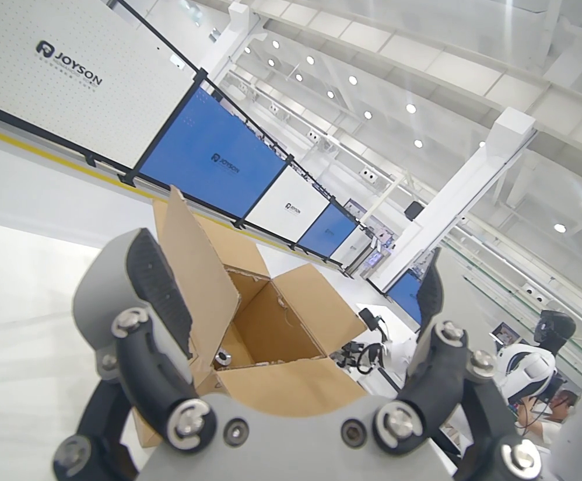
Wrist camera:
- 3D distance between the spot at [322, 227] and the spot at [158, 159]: 3.2 m.
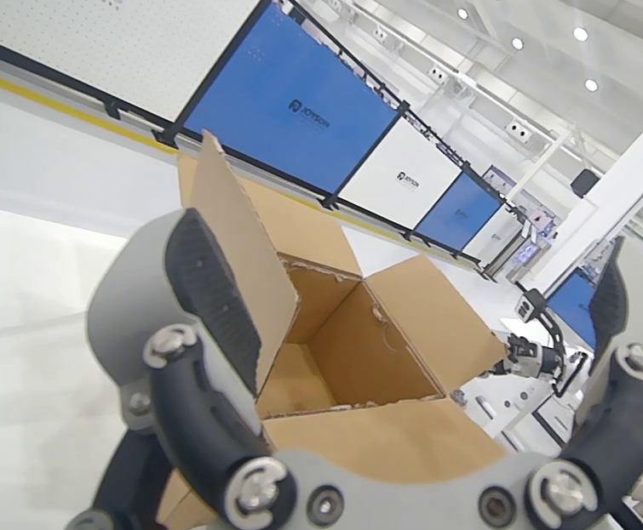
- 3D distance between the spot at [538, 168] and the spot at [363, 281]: 8.8 m.
